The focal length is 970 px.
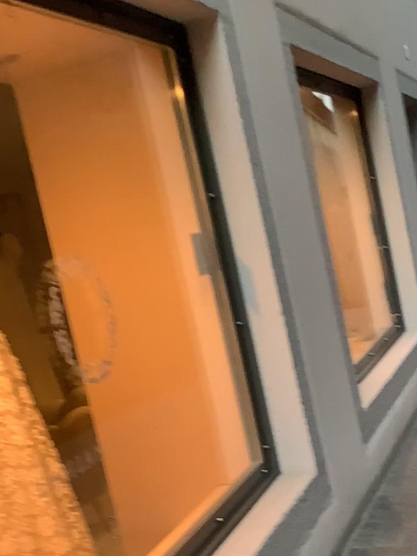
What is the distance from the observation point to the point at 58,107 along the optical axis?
3.68m

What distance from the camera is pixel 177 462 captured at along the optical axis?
12.1 ft

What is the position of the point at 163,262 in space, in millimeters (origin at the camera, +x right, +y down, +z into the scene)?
(-169, -56, 3630)

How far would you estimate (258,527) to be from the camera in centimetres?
301

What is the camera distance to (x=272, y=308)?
3575mm

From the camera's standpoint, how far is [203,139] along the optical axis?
3579 mm

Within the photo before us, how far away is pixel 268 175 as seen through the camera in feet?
12.1

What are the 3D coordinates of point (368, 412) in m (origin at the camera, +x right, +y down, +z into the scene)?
(0.76, 0.64, 4.54)

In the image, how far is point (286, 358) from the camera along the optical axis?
3588 mm

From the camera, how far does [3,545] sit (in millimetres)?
3119

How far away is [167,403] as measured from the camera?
3670mm
